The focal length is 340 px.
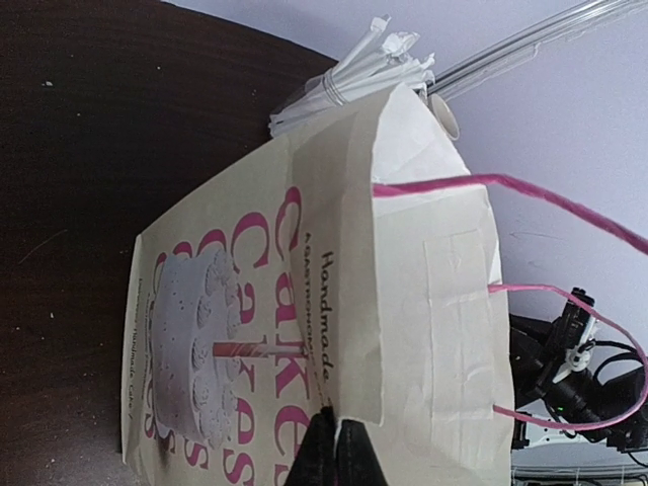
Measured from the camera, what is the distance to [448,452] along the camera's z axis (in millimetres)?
169

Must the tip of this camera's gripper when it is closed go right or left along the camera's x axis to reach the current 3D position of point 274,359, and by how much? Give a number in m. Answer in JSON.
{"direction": "left", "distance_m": 0.023}

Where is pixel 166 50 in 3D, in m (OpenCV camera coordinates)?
(-0.215, -0.260, 0.348)

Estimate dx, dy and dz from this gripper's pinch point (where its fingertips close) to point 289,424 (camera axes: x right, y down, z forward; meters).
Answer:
(-0.017, 0.009, 0.018)

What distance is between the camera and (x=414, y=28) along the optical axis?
0.565 meters

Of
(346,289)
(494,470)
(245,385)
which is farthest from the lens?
(494,470)

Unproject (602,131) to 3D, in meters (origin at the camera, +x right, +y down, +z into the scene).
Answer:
(0.560, -0.253, 0.525)

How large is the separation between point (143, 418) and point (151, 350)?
2.21 inches

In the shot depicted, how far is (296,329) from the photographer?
4.60 inches

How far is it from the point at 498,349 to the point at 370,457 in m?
0.145

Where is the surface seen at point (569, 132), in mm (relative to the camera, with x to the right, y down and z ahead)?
(504, -258, 577)

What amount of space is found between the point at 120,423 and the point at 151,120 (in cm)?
31.0

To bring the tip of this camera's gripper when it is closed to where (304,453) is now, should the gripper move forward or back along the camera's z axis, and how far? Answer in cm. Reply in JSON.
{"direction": "back", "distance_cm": 2.4}

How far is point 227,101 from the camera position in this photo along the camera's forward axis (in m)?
0.402

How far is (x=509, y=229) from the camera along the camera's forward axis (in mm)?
697

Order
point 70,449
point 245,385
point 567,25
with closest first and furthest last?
point 245,385
point 70,449
point 567,25

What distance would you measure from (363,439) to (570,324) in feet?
0.851

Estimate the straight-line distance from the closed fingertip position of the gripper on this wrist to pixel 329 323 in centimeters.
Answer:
3.2

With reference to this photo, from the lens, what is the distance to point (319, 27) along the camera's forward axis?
1.712 ft

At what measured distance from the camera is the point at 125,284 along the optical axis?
0.272 meters

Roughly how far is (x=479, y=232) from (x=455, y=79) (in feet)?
2.348

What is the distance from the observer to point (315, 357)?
0.102 metres

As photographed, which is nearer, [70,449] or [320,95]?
[70,449]

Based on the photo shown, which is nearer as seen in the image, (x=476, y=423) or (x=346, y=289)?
(x=346, y=289)

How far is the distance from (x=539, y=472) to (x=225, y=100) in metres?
1.015

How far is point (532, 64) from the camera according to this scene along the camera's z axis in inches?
24.03
